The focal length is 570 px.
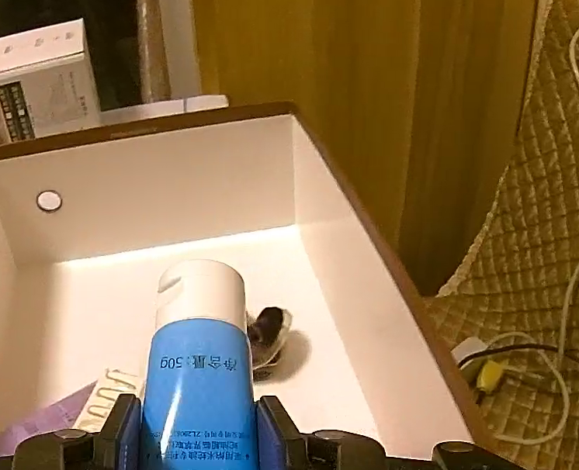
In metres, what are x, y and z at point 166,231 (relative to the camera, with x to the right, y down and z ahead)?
(-0.101, -0.003, 0.471)

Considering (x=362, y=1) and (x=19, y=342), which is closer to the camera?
(x=19, y=342)

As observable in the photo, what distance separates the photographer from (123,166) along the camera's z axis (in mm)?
428

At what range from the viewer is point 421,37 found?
769 mm

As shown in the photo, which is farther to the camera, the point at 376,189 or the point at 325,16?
the point at 376,189

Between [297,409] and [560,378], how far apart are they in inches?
17.50

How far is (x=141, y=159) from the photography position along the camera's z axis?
1.407 ft

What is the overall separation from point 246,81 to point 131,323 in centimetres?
42.8

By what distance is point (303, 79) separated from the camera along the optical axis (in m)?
0.76

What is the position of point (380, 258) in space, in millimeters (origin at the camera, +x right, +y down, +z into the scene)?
(47, 12, 298)

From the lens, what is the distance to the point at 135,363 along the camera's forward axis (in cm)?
38.1

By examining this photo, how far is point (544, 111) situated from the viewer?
719mm

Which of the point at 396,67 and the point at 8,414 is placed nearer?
the point at 8,414

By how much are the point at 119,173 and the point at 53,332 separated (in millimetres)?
132

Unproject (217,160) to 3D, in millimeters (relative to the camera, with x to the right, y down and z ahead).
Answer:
(-55, -58, 445)

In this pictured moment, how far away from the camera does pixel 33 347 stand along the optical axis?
15.32 inches

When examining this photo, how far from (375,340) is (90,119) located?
0.38 metres

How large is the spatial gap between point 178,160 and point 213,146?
0.03 meters

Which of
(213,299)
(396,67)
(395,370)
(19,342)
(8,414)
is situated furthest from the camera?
(396,67)

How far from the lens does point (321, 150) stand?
15.42 inches

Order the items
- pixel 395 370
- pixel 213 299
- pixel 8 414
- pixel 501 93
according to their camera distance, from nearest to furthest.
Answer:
pixel 213 299, pixel 395 370, pixel 8 414, pixel 501 93

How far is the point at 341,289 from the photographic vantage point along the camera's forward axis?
1.252 feet

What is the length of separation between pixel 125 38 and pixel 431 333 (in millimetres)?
1849
